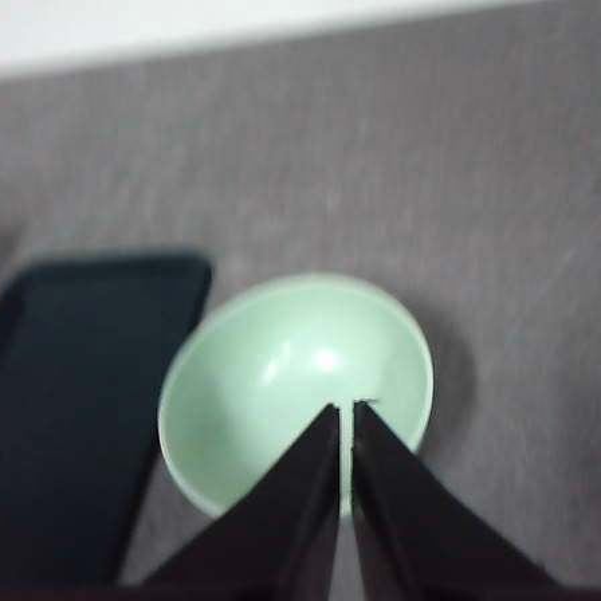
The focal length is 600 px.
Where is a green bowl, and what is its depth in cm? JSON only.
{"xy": [303, 342], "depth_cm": 36.2}
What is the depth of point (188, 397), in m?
0.325
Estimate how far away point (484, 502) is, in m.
0.302
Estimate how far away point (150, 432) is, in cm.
36.3
